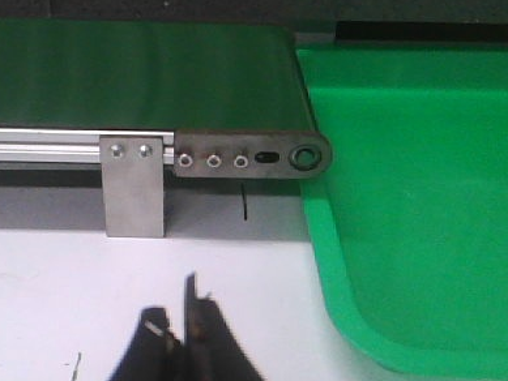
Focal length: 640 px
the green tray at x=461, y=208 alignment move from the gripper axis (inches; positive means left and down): (-7, 3)
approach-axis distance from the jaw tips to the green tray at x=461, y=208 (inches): 11
